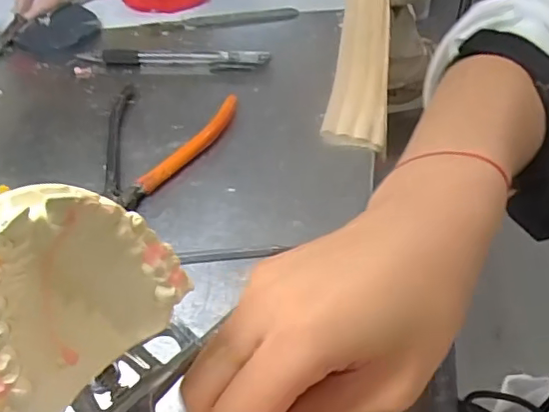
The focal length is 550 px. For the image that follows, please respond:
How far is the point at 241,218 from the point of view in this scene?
338 millimetres

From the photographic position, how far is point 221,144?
383mm

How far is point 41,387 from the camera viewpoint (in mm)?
146

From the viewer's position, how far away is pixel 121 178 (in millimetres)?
354

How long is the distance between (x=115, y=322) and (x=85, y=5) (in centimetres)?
41.9

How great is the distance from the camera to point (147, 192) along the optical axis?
34.8cm

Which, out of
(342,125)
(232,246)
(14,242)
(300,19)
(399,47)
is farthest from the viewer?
(399,47)

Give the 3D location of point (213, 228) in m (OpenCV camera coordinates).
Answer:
(-0.038, 0.014, 0.334)

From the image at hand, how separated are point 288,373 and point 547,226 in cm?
21.2

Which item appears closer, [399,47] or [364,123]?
[364,123]

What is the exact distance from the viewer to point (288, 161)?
0.370 meters

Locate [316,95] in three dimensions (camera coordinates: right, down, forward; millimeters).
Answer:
(31, -81, 411)

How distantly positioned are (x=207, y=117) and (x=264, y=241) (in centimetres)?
12.8

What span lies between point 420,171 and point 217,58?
0.245 metres

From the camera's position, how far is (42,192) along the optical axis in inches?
6.01

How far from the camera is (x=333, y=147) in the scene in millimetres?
377

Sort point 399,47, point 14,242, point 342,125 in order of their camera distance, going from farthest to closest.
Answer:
point 399,47, point 342,125, point 14,242

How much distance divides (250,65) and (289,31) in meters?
0.061

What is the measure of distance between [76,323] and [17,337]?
0.022 metres

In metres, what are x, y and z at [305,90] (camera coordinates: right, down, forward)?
(0.023, -0.085, 0.415)

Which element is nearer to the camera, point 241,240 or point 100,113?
point 241,240

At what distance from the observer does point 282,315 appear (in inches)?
7.11

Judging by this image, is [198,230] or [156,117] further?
[156,117]
